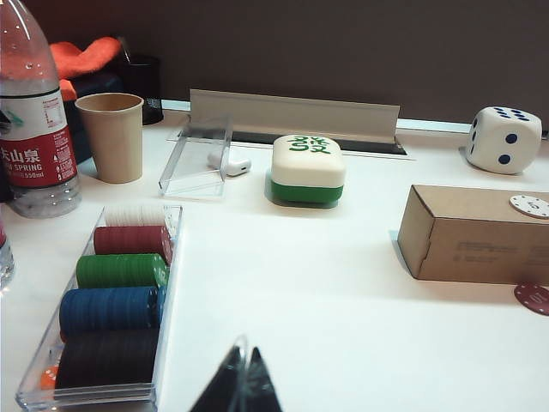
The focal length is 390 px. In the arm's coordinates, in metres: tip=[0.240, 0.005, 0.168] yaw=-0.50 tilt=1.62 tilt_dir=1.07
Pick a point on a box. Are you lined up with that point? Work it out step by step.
Box: pixel (480, 237)
Where the gripper would land if it went straight down: below the image
Gap right in the image ≈ 0.184 m
Gap up in the image ≈ 0.226 m
Image right, in the arm's axes = (cos(yaw), sin(yaw)) = (cos(-0.50), sin(-0.50)) = (0.878, -0.479)
Image up, in the arm's axes = (-sin(yaw), cos(yaw)) = (0.479, 0.878)
Move = gap right × image right + gap up × image up = 0.184 × (0.878, -0.479) + 0.226 × (0.479, 0.878) = (0.270, 0.110) m
Goal = tip + move = (0.240, 0.005) + (0.270, 0.110) = (0.510, 0.115) m
Length of the move = √(0.270² + 0.110²) = 0.292 m
Lined up (within 0.02 m)? 0.292 ≥ 0.02, so no
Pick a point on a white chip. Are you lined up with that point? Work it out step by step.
White chip: pixel (528, 206)
Where the gripper would land if it went straight down: below the image
Gap right in the image ≈ 0.233 m
Gap up in the image ≈ 0.251 m
Image right, in the arm's axes = (cos(yaw), sin(yaw)) = (cos(-0.50), sin(-0.50)) = (0.878, -0.479)
Image up, in the arm's axes = (-sin(yaw), cos(yaw)) = (0.479, 0.878)
Move = gap right × image right + gap up × image up = 0.233 × (0.878, -0.479) + 0.251 × (0.479, 0.878) = (0.325, 0.109) m
Goal = tip + move = (0.240, 0.005) + (0.325, 0.109) = (0.565, 0.114) m
Length of the move = √(0.325² + 0.109²) = 0.343 m
Lined up (within 0.02 m)? 0.343 ≥ 0.02, so no
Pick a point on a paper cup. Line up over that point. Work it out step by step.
Paper cup: pixel (112, 135)
Where the gripper would land if it went straight down: below the image
Gap right in the image ≈ -0.183 m
Gap up in the image ≈ 0.365 m
Image right, in the arm's axes = (cos(yaw), sin(yaw)) = (cos(-0.50), sin(-0.50)) = (0.878, -0.479)
Image up, in the arm's axes = (-sin(yaw), cos(yaw)) = (0.479, 0.878)
Move = gap right × image right + gap up × image up = -0.183 × (0.878, -0.479) + 0.365 × (0.479, 0.878) = (0.014, 0.408) m
Goal = tip + move = (0.240, 0.005) + (0.014, 0.408) = (0.254, 0.413) m
Length of the move = √(0.014² + 0.408²) = 0.408 m
Lined up before the move (within 0.02 m)? 0.408 ≥ 0.02, so no
